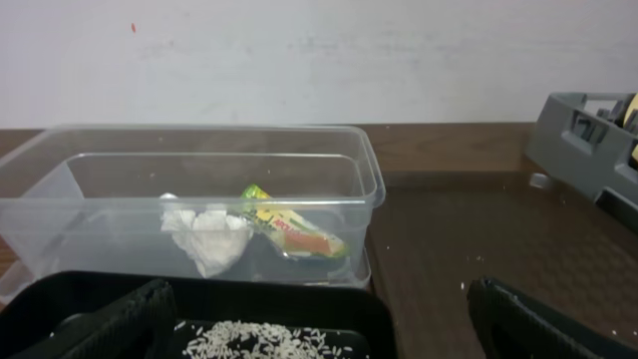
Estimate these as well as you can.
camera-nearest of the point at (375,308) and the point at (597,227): The point at (375,308)
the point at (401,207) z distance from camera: 39.9 centimeters
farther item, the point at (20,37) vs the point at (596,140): The point at (20,37)
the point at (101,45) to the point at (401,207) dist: 51.8 centimeters
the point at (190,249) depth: 26.6 centimeters
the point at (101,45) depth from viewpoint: 50.9 centimeters
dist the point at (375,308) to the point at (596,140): 38.6 centimeters
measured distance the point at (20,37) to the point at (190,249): 49.8 centimeters
